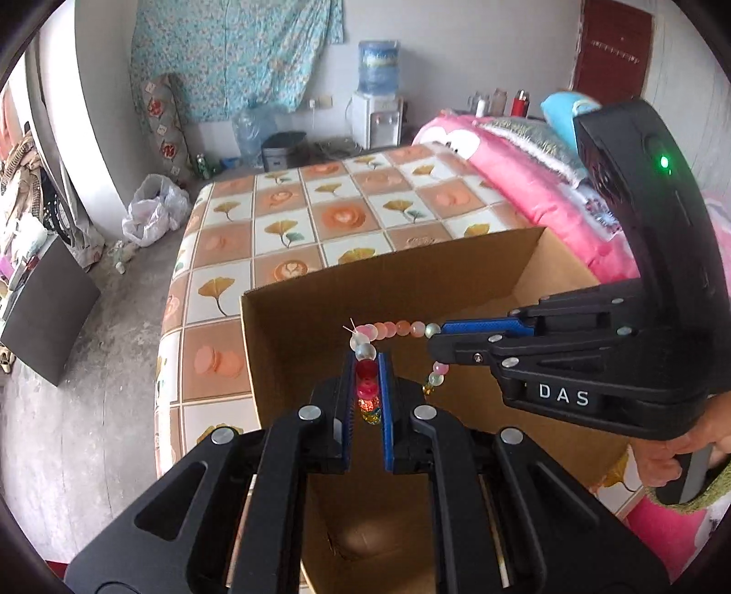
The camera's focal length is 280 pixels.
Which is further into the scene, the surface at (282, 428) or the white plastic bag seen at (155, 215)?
the white plastic bag seen at (155, 215)
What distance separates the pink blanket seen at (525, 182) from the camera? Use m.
0.450 metres
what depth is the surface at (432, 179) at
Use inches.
19.6 inches
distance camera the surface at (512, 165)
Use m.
0.477 metres
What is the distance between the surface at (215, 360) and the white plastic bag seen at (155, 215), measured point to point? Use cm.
124.9 centimetres
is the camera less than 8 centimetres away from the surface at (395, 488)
no
